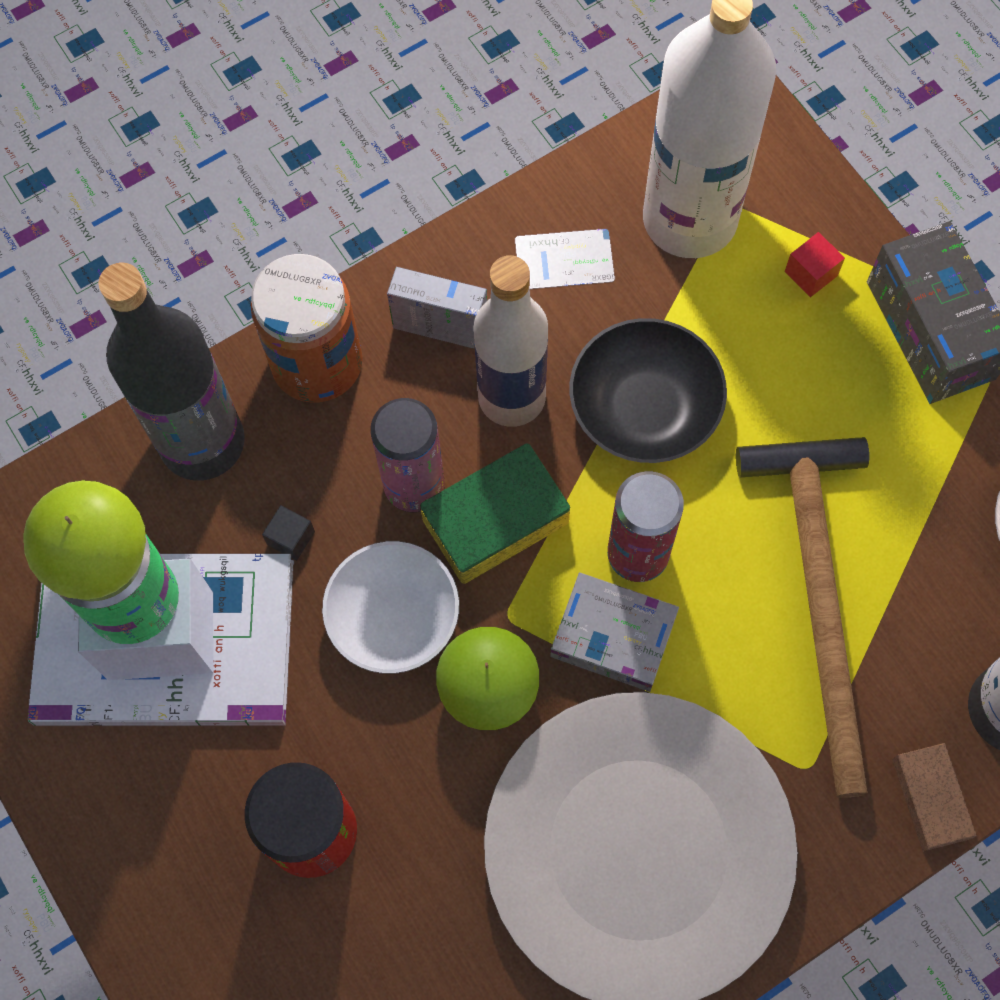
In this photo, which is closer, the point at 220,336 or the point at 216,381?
the point at 216,381

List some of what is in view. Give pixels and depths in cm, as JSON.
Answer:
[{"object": "can", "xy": [644, 526], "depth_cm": 123.1}, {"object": "box", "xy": [434, 306], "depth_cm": 137.0}]

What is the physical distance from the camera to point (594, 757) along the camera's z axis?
129.9 cm

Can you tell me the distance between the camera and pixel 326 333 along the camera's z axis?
4.274 feet

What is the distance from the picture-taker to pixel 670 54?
1.25 meters

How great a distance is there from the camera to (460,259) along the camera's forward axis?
57.50 inches

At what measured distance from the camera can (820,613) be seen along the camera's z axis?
1320 millimetres

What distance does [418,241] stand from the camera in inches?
57.76

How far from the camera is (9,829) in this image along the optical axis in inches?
82.21

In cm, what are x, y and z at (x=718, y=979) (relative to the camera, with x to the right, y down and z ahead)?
(16.8, 36.8, 122.7)

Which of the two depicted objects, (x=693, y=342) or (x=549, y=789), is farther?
(x=693, y=342)

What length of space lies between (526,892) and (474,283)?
54.3cm

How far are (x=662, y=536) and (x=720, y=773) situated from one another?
0.675ft

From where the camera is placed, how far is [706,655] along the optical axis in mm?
1333

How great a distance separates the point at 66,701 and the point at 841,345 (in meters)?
0.73

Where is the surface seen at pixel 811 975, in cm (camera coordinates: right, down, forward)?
(39.2, 59.9, 201.3)

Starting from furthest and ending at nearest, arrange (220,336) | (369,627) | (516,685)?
(220,336) > (369,627) > (516,685)

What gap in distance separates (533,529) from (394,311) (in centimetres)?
23.6
